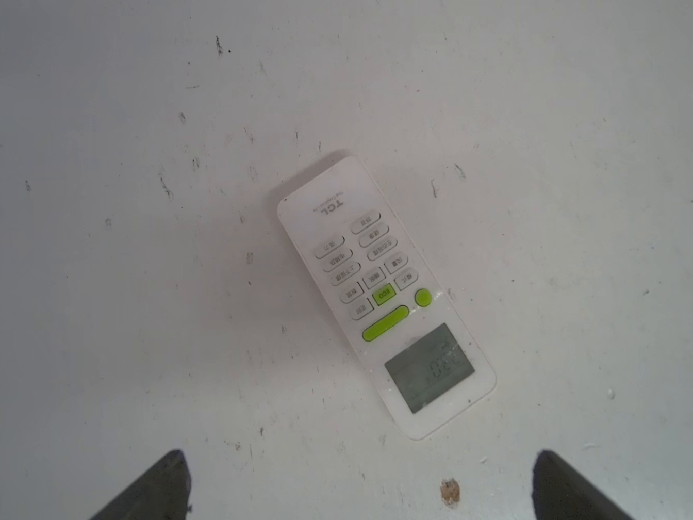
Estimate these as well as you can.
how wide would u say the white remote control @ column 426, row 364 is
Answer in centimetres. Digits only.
5.5

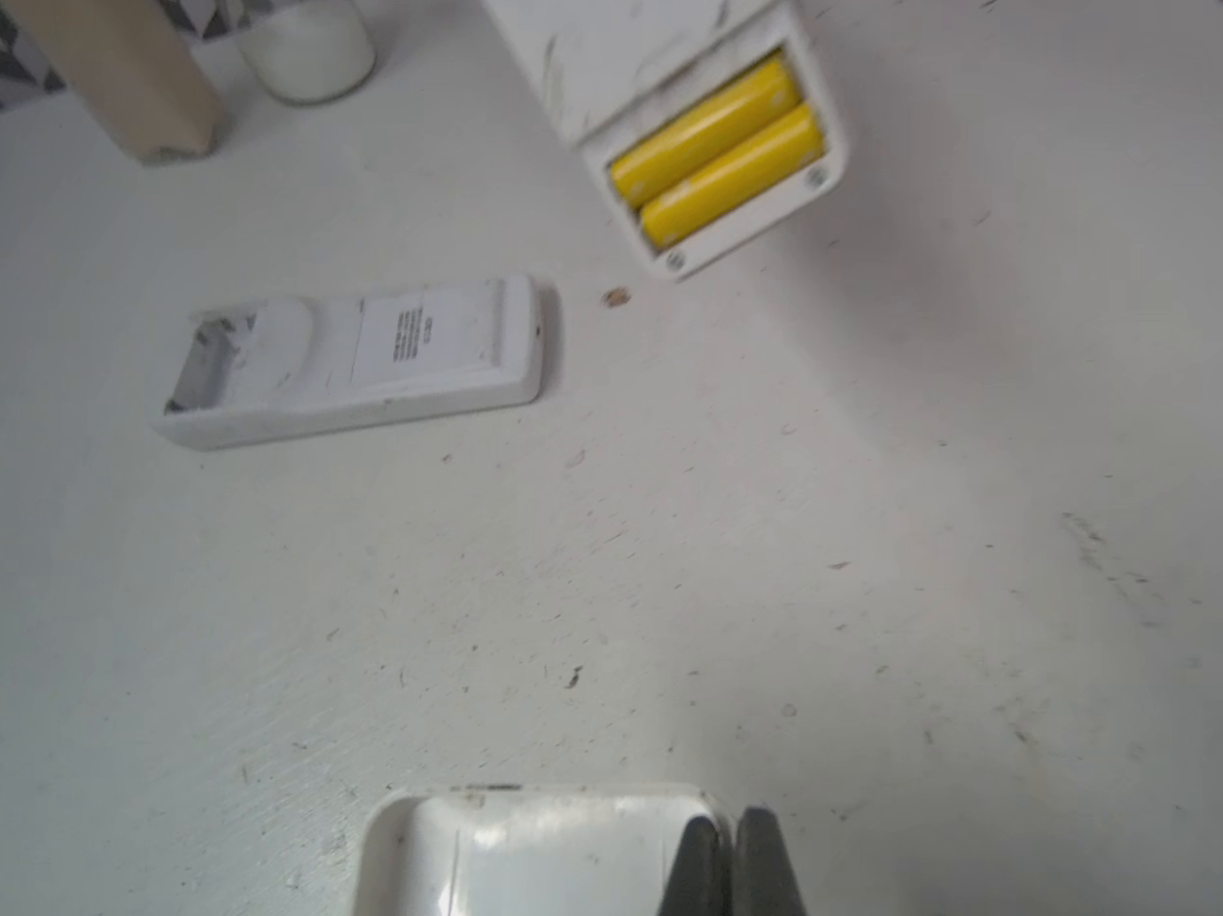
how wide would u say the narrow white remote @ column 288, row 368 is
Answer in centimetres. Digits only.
5.2

